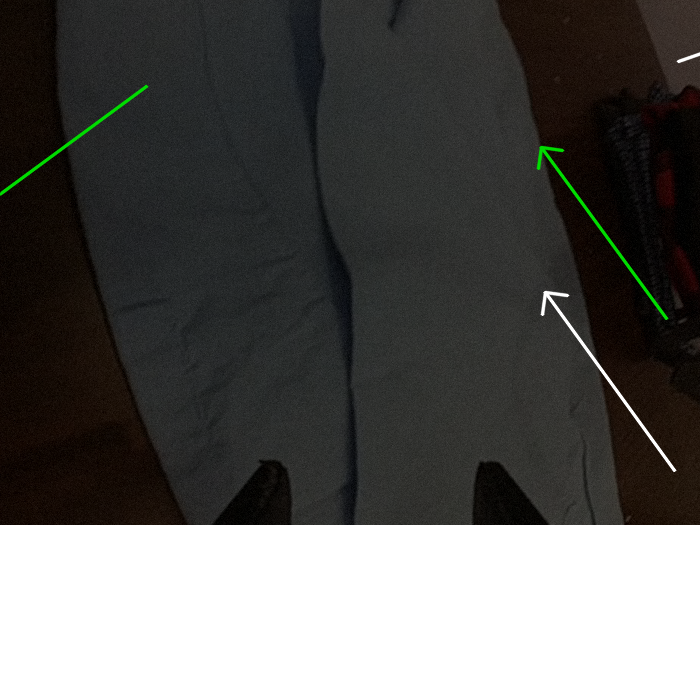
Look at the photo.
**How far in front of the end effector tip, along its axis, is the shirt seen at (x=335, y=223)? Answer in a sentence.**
Along the gripper's pointing direction, the shirt seen at (x=335, y=223) lies ahead of the fingertips by 11.4 cm.

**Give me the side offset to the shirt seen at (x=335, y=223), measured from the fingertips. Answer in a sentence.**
The side-to-side move that centers the gripper on the shirt seen at (x=335, y=223) is 1.8 cm left.

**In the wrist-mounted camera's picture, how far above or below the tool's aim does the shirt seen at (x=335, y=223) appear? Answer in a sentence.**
On the wrist cam picture, the shirt seen at (x=335, y=223) is away from where the fingers aim, vertically, by 0.7 cm up.

